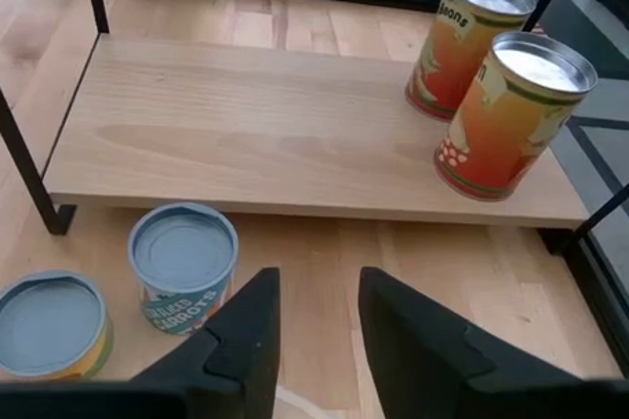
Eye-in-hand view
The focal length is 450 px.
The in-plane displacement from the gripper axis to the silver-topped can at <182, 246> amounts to 0.071 m to the left and 0.055 m down.
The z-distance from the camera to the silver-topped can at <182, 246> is 0.271 m.
